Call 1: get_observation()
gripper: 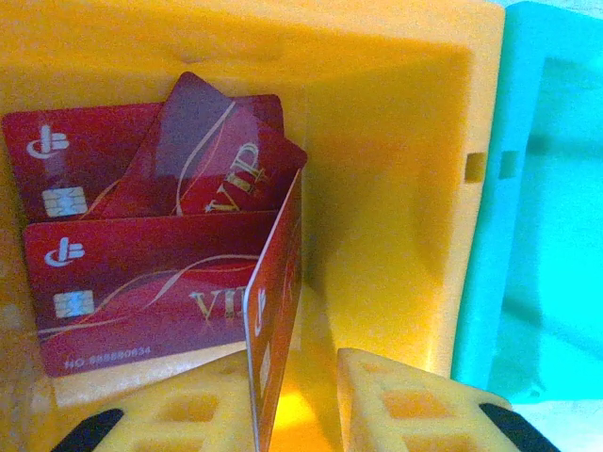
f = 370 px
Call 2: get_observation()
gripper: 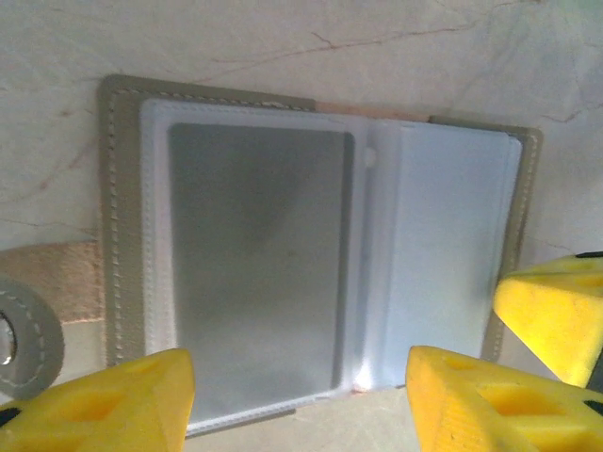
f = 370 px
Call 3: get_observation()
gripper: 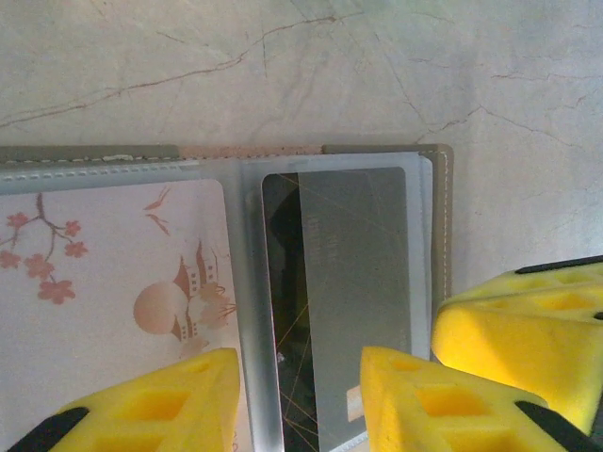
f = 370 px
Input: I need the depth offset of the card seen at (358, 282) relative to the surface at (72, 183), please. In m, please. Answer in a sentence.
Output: Measured from the camera, the card seen at (358, 282) sits behind the surface at (72, 183) by 0.037 meters.
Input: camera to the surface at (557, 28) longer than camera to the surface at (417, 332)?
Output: yes
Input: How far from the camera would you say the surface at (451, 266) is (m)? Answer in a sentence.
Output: The range from the camera to the surface at (451, 266) is 0.158 meters.
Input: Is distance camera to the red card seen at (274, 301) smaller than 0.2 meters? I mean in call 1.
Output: yes
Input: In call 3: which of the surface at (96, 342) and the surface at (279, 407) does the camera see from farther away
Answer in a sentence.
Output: Ranking the surface at (96, 342) and the surface at (279, 407) by depth, the farther comes out as the surface at (279, 407).
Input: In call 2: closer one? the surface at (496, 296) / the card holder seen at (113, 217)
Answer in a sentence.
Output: Between the surface at (496, 296) and the card holder seen at (113, 217), the one that comes first in depth is the card holder seen at (113, 217).
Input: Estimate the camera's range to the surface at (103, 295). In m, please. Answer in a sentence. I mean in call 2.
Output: The distance from the camera to the surface at (103, 295) is 0.099 meters.
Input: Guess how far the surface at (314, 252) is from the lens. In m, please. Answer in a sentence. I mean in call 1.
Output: From where the picture was taken, the surface at (314, 252) is about 0.148 meters away.
